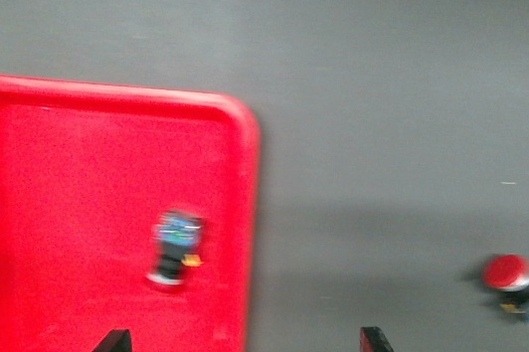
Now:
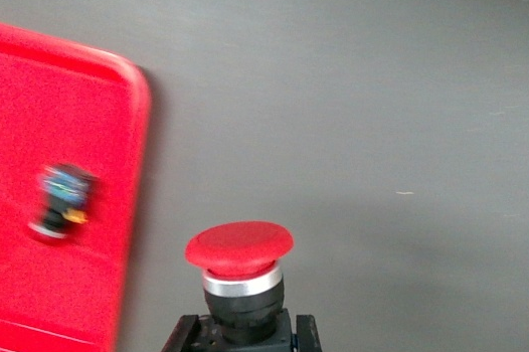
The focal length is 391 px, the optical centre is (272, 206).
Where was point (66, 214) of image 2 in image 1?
[184, 260]
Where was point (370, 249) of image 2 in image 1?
[483, 239]
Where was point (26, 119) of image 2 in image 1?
[130, 173]
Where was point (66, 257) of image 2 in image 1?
[183, 302]
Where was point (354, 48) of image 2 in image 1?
[444, 51]
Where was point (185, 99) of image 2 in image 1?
[286, 126]
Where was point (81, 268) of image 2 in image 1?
[199, 310]
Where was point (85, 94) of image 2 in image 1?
[187, 138]
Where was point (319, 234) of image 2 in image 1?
[431, 234]
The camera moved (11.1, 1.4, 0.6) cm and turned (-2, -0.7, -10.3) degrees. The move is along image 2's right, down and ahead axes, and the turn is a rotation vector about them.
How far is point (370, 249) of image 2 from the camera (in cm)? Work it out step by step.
Match in image 1: (483, 239)
Lens distortion: small
Without the rotation = (483, 239) rotated by (2, 0.7, 10.3) degrees = (480, 263)
Disparity in x = 480 - 370 = 110 px
Pixels from centre = 480 - 272 = 208 px
Depth = (focal length * move right - pixels from centre * move ahead) / disparity = (391 * 11.1 - 208 * 0.6) / 110 = (4340.1 - 124.8) / 110 = 4215.3 / 110 = 38.3 cm
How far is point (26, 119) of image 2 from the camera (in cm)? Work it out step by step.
Match in image 1: (130, 173)
Lens distortion: small
Without the rotation = (130, 173) rotated by (2, 0.7, 10.3) degrees = (144, 135)
Disparity in x = 144 - 26 = 118 px
Pixels from centre = 144 - 272 = -128 px
Depth = (focal length * move right - pixels from centre * move ahead) / disparity = (391 * 11.1 - (-128) * 0.6) / 118 = (4340.1 - (-76.8)) / 118 = 4416.9 / 118 = 37.4 cm
